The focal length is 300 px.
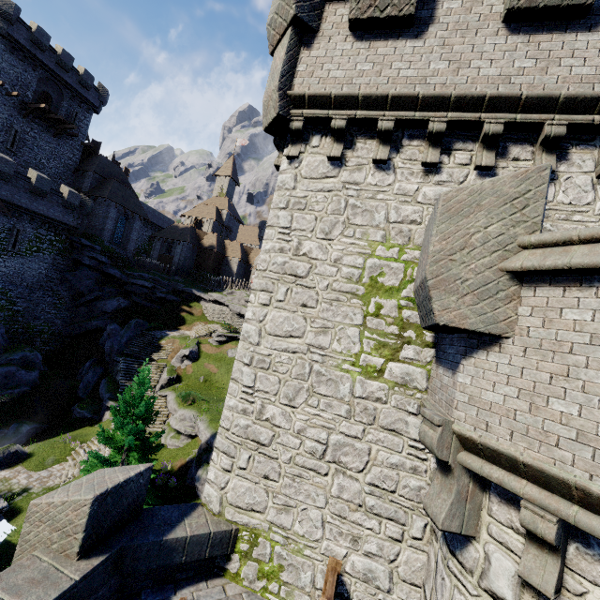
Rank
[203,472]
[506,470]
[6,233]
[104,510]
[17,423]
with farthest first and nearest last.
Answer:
[6,233]
[17,423]
[203,472]
[104,510]
[506,470]

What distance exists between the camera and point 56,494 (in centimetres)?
509

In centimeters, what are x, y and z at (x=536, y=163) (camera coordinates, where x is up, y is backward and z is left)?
(253, -557, -440)

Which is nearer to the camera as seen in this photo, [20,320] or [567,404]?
[567,404]

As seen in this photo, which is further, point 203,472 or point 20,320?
point 20,320

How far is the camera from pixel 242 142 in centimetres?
6216

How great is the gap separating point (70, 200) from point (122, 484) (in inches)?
1406

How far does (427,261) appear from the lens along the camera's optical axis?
13.1ft

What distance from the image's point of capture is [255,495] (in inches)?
243

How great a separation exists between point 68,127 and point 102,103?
7294mm

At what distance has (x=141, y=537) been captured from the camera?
17.6ft

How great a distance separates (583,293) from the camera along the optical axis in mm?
3160

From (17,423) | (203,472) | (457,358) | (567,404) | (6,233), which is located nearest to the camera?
(567,404)

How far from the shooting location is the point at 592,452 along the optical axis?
2842mm

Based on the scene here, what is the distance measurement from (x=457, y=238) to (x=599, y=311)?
1.60m

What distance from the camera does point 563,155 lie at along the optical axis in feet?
18.4

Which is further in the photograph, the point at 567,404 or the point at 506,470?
the point at 506,470

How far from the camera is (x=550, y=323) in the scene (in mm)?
3342

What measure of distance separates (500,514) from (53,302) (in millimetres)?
40062

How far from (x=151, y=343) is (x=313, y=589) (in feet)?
105

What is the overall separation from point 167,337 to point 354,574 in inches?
1278

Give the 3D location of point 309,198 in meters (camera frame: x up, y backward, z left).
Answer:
(2.29, -6.76, -0.22)

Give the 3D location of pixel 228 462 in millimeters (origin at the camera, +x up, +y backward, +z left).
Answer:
(-3480, -6418, 1534)
